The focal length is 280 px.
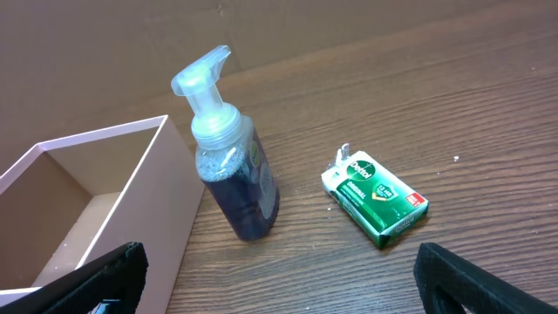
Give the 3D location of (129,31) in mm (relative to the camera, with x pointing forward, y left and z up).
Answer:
(541, 284, 239)

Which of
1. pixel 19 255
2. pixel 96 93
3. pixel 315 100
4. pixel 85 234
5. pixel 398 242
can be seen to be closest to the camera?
pixel 398 242

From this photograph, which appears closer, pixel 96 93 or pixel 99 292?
pixel 99 292

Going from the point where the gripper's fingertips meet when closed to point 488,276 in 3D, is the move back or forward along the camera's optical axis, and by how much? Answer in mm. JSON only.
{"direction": "back", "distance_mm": 27}

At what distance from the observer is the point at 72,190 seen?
1.230 feet

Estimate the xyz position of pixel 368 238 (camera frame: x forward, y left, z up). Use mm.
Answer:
(251, -82, -73)

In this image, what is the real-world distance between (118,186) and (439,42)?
1.816 ft

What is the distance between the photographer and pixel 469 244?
22.4 centimetres

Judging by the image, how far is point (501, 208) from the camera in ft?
0.782

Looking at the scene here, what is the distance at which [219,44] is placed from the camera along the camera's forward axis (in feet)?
1.846

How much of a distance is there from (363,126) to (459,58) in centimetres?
20.4

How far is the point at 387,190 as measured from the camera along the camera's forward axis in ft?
0.819

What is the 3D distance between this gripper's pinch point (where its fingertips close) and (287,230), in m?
0.189

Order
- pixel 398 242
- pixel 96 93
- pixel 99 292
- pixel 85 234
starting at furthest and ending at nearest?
pixel 96 93 > pixel 85 234 > pixel 398 242 > pixel 99 292

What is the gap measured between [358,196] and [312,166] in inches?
3.62

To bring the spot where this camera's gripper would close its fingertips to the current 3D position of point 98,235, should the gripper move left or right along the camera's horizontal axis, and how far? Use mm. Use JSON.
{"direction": "left", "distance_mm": 118}

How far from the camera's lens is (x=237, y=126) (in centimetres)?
22.3

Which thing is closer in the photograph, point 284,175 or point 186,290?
point 186,290

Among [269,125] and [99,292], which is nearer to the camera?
[99,292]

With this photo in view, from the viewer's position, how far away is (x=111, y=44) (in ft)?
1.825

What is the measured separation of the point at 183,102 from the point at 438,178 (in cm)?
47.1

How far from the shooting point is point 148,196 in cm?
24.5

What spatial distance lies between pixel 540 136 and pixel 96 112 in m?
0.786

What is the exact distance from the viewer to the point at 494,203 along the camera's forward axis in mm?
243

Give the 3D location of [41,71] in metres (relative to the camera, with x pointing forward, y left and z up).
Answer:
(0.588, 0.494, 0.176)

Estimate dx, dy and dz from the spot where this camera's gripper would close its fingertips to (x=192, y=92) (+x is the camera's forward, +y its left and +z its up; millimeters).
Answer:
(105, 59, 80)

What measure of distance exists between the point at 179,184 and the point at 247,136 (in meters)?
0.120
